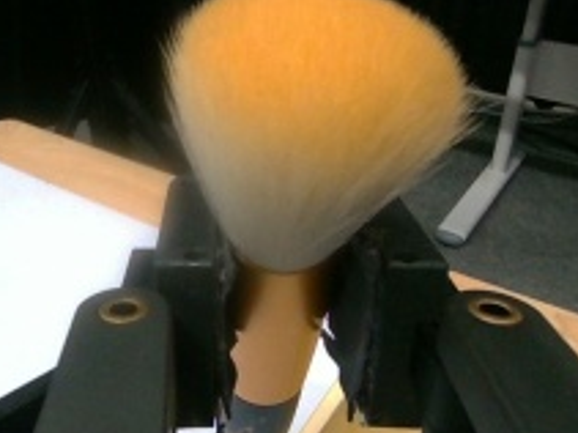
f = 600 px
Is the makeup brush near (313, 124) nearer the camera than pixel (6, 343), or is it the reverse? Tell me briefly.
Answer: The makeup brush near (313, 124), it seems.
please estimate depth for pixel (313, 168)
Answer in a sentence.
Answer: The camera is 2.6 inches from pixel (313, 168).
Quick one: depth of pixel (362, 138)? Tell me briefly.
Answer: Maybe 2.6 inches.
Judging from the image, how far is the makeup brush near (313, 124) from pixel (313, 278)? Answer in a sentence.
Answer: That's roughly 1.2 inches.
So how much further back is pixel (521, 253) than pixel (313, 278), then? Answer in a sentence.
Answer: Pixel (521, 253) is 56.2 inches farther back.
I want to know how far pixel (521, 253) is from pixel (352, 176). Answer in a sentence.
Answer: It's about 61.0 inches.
